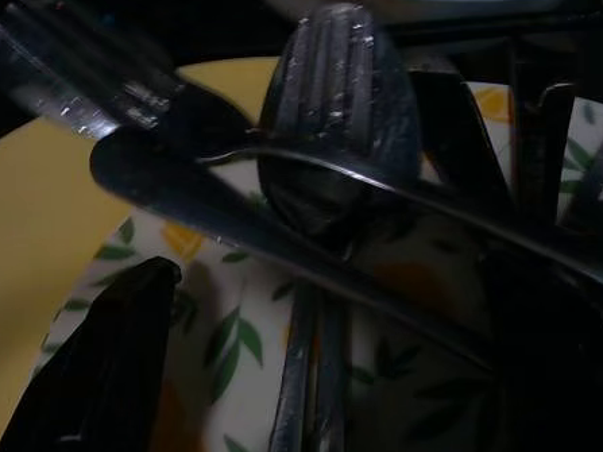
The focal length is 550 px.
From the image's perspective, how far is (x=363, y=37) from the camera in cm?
11.6

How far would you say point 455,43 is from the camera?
0.460ft

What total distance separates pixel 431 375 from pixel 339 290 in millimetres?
22

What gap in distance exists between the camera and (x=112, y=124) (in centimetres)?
12.5

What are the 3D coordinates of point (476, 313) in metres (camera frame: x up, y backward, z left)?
(-0.016, -0.100, -0.032)

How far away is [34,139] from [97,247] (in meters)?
0.031

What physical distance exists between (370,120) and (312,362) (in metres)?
0.047

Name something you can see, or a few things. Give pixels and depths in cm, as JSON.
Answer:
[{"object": "spoon", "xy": [335, 123], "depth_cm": 10.7}]

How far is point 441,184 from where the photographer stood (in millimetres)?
114

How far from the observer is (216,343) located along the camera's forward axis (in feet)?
0.349

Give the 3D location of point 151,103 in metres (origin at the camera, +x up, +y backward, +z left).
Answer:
(0.028, -0.125, 0.035)

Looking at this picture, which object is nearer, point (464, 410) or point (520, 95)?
point (464, 410)

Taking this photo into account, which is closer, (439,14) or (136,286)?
(136,286)

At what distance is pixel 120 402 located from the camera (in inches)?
3.02

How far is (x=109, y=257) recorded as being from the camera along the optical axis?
0.118m

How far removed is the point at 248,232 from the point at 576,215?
0.069m

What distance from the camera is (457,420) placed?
93mm
